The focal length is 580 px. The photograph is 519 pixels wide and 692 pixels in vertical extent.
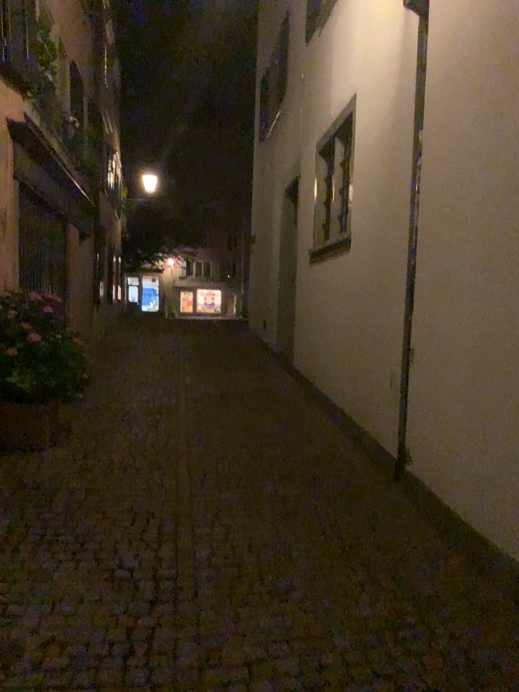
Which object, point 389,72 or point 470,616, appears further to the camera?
point 389,72

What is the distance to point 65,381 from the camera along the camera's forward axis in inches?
189

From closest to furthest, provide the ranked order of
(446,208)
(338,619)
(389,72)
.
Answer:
(338,619) < (446,208) < (389,72)

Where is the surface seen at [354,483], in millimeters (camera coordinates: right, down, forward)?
(686, 1043, 4129)

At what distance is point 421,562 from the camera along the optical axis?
9.91ft

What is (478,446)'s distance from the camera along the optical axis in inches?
117

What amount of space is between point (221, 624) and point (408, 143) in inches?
128

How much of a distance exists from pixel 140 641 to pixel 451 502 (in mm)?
1837

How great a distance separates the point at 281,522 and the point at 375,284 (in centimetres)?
205

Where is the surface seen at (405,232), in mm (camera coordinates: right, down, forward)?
(1049, -756, 4109)

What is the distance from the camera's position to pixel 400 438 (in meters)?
4.04

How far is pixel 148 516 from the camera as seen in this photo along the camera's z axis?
3.61 m

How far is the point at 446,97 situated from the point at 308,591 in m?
2.88

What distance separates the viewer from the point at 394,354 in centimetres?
415

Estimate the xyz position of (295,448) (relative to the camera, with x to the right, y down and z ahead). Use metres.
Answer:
(0.31, 0.93, 4.87)

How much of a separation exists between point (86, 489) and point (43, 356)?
1264 millimetres

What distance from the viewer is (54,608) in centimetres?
258

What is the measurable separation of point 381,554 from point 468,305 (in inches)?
56.4

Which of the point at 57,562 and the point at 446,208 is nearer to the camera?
the point at 57,562

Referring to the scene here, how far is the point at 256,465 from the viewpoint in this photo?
4504 mm

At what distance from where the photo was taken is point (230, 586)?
282cm

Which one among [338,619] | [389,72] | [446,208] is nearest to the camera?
[338,619]

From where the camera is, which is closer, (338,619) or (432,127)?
(338,619)
